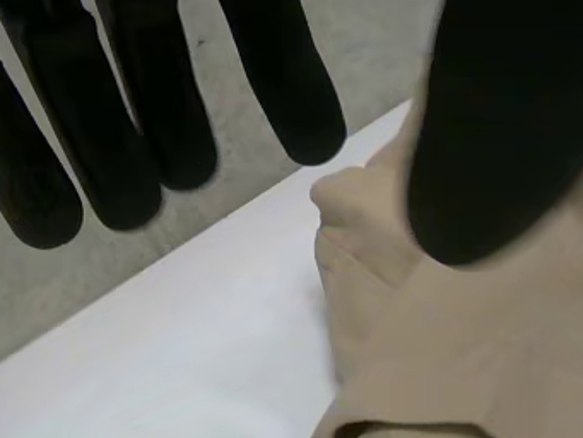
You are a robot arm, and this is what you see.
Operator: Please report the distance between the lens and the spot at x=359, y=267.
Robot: 31.2 cm
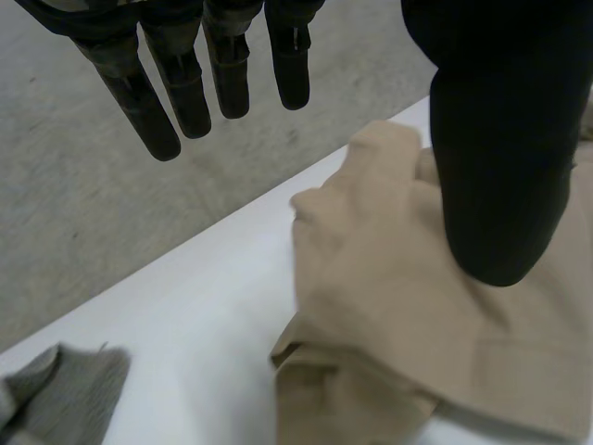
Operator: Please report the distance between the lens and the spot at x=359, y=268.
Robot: 23.0 cm
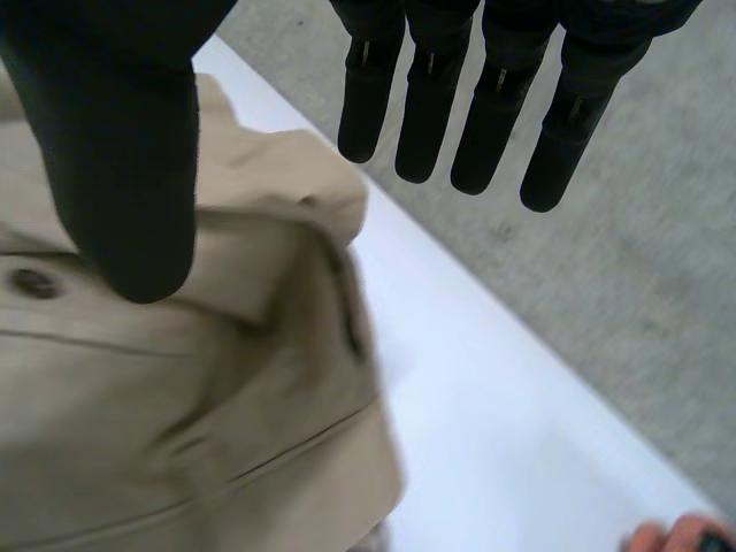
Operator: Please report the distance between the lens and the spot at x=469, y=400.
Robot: 45.4 cm
